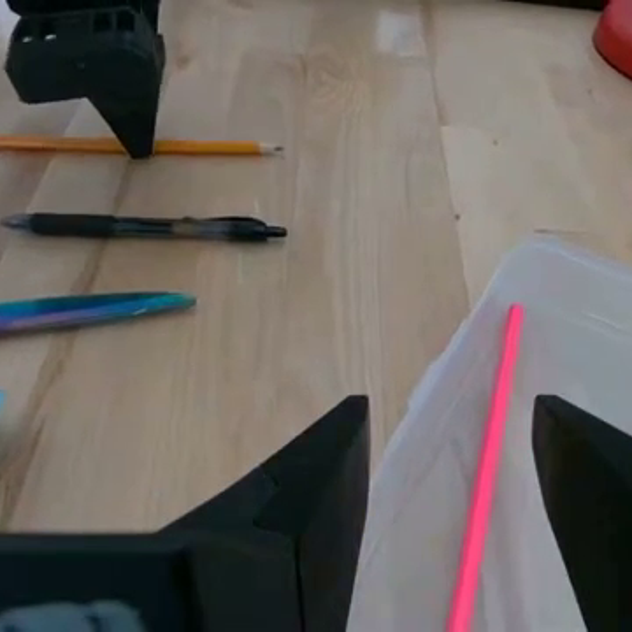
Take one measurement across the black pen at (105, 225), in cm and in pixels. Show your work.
Actual span ≈ 14.2 cm
Endpoints: (4, 224), (285, 229)
Span in the image = √((285 - 4)² + (229 - 224)²) = 281 px
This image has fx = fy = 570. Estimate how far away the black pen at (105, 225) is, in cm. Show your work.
Distance from the camera = focal length · actual span / span in the image = 570 · 14.2 / 281 = 28.8 cm
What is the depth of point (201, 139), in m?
0.35
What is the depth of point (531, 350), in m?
0.28
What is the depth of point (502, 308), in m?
0.29
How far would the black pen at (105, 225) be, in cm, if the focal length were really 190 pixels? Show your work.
Distance from the camera = focal length · actual span / span in the image = 190 · 14.2 / 281 = 9.6 cm
